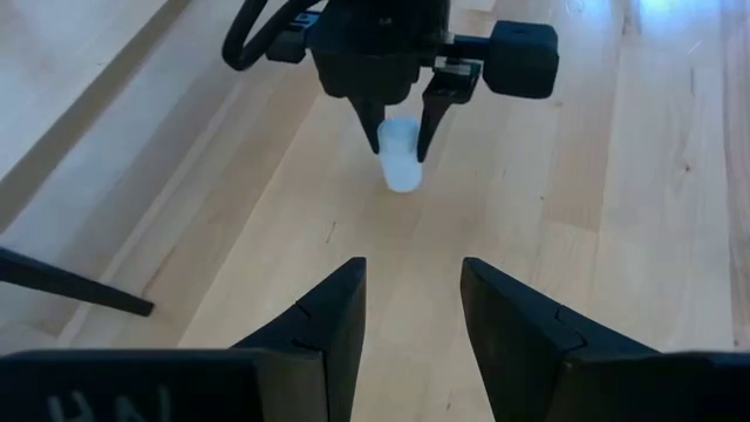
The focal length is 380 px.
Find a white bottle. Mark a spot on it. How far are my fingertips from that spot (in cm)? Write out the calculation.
Where the fingertips would meet: at (413, 280), depth ≈ 11.0 cm
White bottle: at (400, 128), depth ≈ 29.2 cm
Forward = object depth - fingertip depth = 29.2 - 11.0 = 18.2 cm
Right of the fingertips ≈ 0.7 cm
Down from the fingertips ≈ -8.5 cm
Straight-line distance = √(forward² + right² + down²) = √(18.2² + 0.7² + (-8.5)²) = 20.1 cm
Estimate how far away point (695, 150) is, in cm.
33.5
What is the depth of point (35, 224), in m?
0.340
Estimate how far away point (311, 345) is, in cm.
6.1
